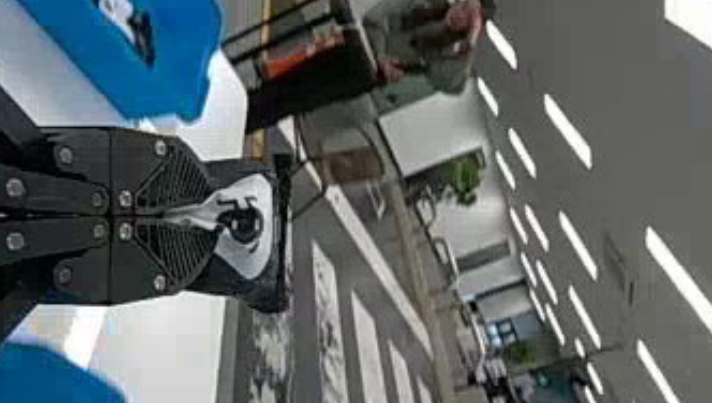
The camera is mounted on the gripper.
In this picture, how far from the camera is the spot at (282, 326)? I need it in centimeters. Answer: approximately 249.7 centimeters
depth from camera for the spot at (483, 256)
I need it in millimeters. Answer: approximately 8884 millimeters
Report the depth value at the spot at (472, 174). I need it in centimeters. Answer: approximately 906.3 centimeters
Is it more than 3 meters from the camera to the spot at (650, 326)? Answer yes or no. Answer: yes
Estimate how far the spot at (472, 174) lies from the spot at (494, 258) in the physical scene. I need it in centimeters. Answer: approximately 166.7 centimeters
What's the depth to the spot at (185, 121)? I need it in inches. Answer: approximately 19.9 inches
